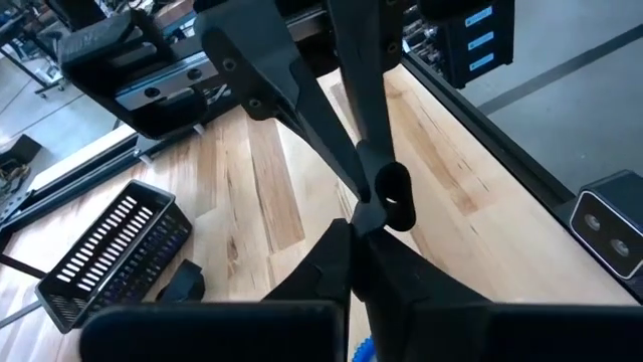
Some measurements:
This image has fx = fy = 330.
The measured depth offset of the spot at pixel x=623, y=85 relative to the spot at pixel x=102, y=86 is 112 cm.
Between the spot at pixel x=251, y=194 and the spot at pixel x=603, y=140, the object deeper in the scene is the spot at pixel x=603, y=140.
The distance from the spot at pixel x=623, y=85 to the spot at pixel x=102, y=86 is 172 cm.
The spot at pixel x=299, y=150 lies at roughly 40 cm from the camera.
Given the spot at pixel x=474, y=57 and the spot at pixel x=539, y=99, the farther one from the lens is the spot at pixel x=539, y=99.
